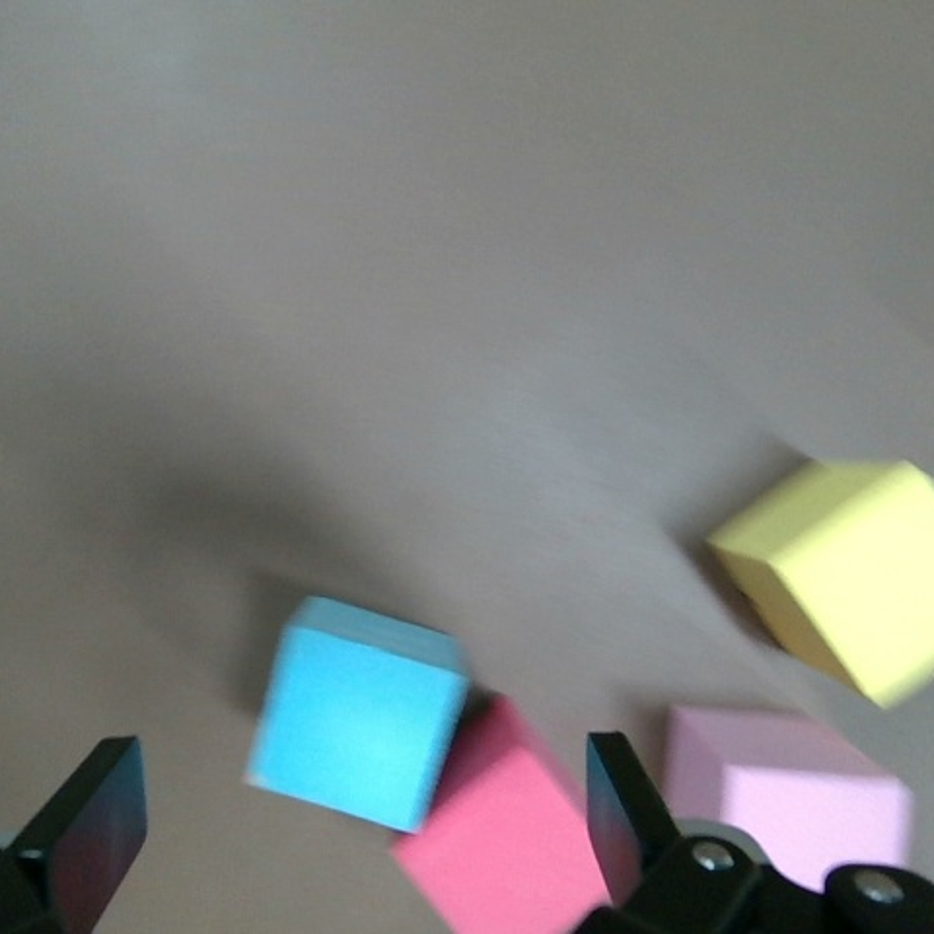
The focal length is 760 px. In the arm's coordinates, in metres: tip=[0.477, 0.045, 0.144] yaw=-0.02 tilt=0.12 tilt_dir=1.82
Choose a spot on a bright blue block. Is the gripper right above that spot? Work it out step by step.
Bright blue block: pixel (366, 685)
Spot straight below the gripper: (393, 638)
Error right in the image ≈ -0.009 m
Error up in the image ≈ -0.014 m
Image right, in the arm's axes = (cos(yaw), sin(yaw)) = (cos(-0.02), sin(-0.02)) = (1.000, -0.020)
Image up, in the arm's axes = (-sin(yaw), cos(yaw)) = (0.020, 1.000)
Move = error right · image right + error up · image up = -0.009 · (1.000, -0.020) + (-0.014) · (0.020, 1.000) = (-0.009, -0.014) m
Goal = tip + move = (0.477, 0.045) + (-0.009, -0.014) = (0.468, 0.031) m
Distance to move = √((-0.009)² + (-0.014)²) = 0.017 m
Lined up (within 0.02 m)? 0.017 < 0.02, so yes
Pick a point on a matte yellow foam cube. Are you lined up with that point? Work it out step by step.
Matte yellow foam cube: pixel (864, 573)
Spot straight below the gripper: (393, 638)
Error right in the image ≈ 0.161 m
Error up in the image ≈ 0.022 m
Image right, in the arm's axes = (cos(yaw), sin(yaw)) = (cos(-0.02), sin(-0.02)) = (1.000, -0.020)
Image up, in the arm's axes = (-sin(yaw), cos(yaw)) = (0.020, 1.000)
Move = error right · image right + error up · image up = 0.161 · (1.000, -0.020) + 0.022 · (0.020, 1.000) = (0.161, 0.019) m
Goal = tip + move = (0.477, 0.045) + (0.161, 0.019) = (0.638, 0.064) m
Distance to move = √(0.161² + 0.019²) = 0.162 m
Lined up (within 0.02 m)? 0.162 ≥ 0.02, so no
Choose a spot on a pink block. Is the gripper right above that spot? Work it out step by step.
Pink block: pixel (501, 857)
Spot straight below the gripper: (393, 638)
Error right in the image ≈ 0.036 m
Error up in the image ≈ -0.074 m
Image right, in the arm's axes = (cos(yaw), sin(yaw)) = (cos(-0.02), sin(-0.02)) = (1.000, -0.020)
Image up, in the arm's axes = (-sin(yaw), cos(yaw)) = (0.020, 1.000)
Move = error right · image right + error up · image up = 0.036 · (1.000, -0.020) + (-0.074) · (0.020, 1.000) = (0.035, -0.075) m
Goal = tip + move = (0.477, 0.045) + (0.035, -0.075) = (0.512, -0.030) m
Distance to move = √(0.035² + (-0.075)²) = 0.083 m
Lined up (within 0.02 m)? 0.083 ≥ 0.02, so no
